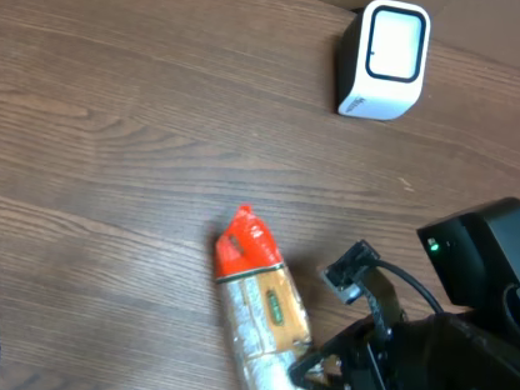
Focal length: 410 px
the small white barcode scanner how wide approximately 4.2 inches
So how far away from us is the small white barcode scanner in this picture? approximately 18.7 inches
